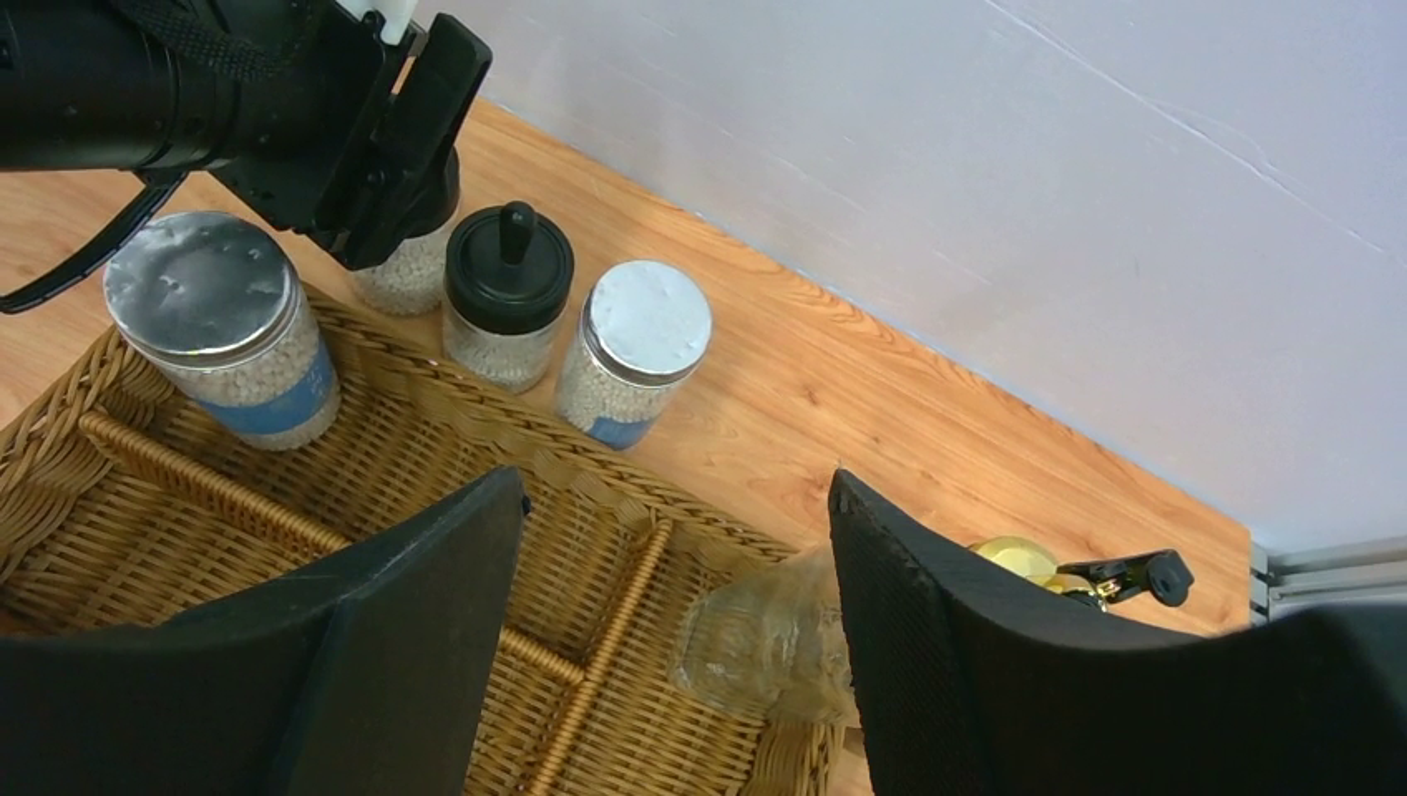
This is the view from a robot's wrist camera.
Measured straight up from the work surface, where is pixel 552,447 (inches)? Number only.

2

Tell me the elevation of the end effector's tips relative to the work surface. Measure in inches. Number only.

11

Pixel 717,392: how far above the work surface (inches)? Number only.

0

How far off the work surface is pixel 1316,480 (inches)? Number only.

3

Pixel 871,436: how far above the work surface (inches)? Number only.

0

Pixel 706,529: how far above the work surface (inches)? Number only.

2

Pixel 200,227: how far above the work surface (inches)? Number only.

6

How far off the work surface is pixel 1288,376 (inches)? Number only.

6

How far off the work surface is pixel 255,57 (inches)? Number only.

9

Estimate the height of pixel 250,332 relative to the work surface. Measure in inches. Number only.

6

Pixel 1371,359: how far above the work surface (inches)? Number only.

7

